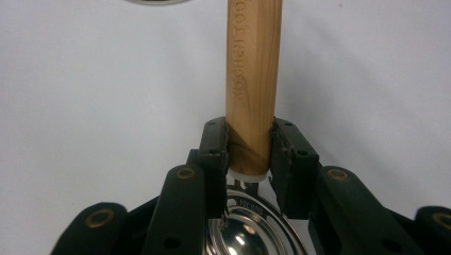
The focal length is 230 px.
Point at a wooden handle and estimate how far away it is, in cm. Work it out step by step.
Pixel: (254, 14)
Edge pixels: (227, 86), (276, 88)
Size in pixels = √((276 − 227)² + (88 − 86)²) = 49 px
True size ≈ 1.9 cm
Distance from the camera = focal length × true size / size in pixels = 230 × 1.9 / 49 = 8.9 cm
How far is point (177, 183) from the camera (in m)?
0.067
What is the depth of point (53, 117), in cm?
17.6
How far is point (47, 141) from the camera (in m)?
0.173
